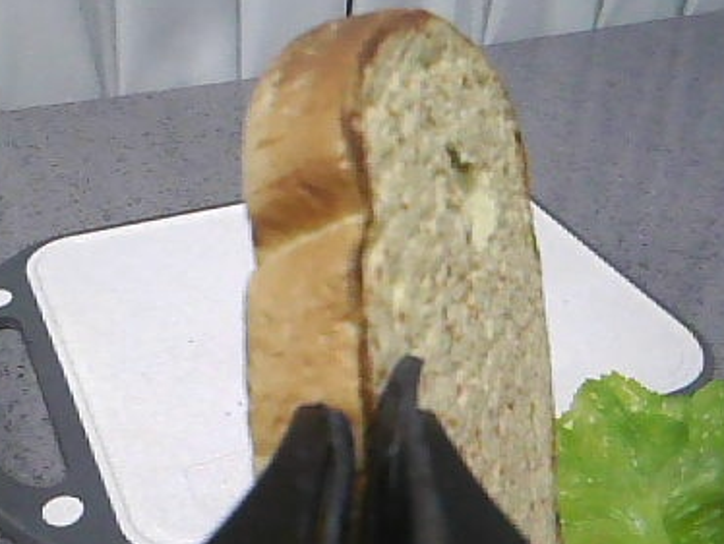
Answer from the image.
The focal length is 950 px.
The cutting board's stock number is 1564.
(1) What depth would a depth sensor at the camera report for the surface at (568, 215) in m? Round it.
Solution: 0.60 m
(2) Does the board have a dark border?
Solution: Yes, it has a dark grey border.
(3) What distance separates the surface at (239, 293) from the camera in m? Round it.
Solution: 0.50 m
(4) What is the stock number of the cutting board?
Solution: 1564
(5) Which is closest to the camera between the surface at (403, 424) and the surface at (395, 175)?
Solution: the surface at (403, 424)
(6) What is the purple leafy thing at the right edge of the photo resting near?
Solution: The leafy thing is green, not purple; it's by the cutting board.
(7) the depth at the slice at pixel (413, 225) in m? Round it.
Solution: 0.14 m
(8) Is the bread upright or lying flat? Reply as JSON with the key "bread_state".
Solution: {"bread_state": "upright"}
